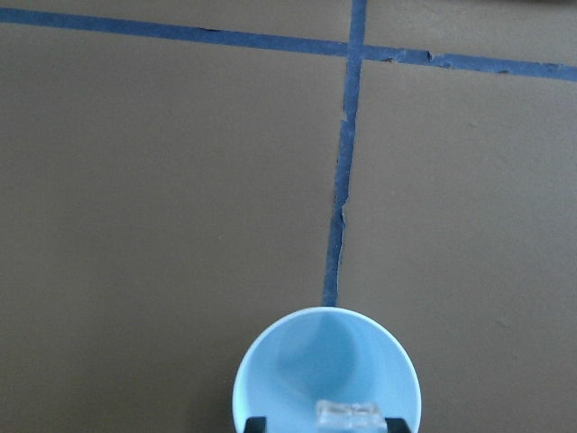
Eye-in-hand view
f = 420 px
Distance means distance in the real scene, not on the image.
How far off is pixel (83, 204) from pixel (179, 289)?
approximately 3.2 in

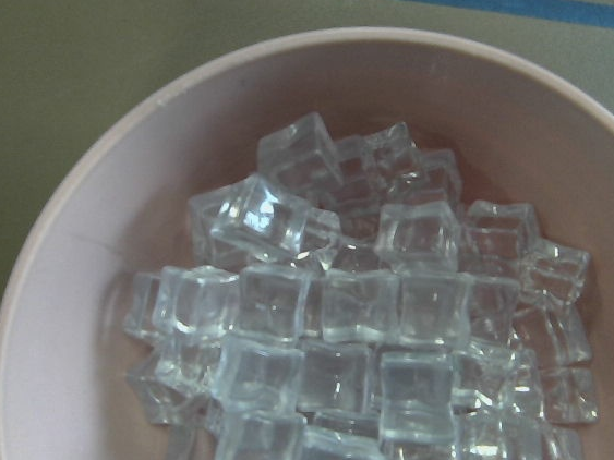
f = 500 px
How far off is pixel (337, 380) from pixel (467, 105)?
approximately 3.8 in

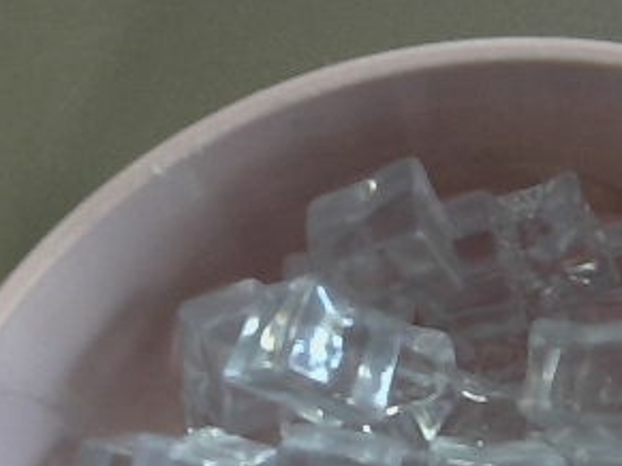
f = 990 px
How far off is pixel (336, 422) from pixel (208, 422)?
approximately 1.2 in

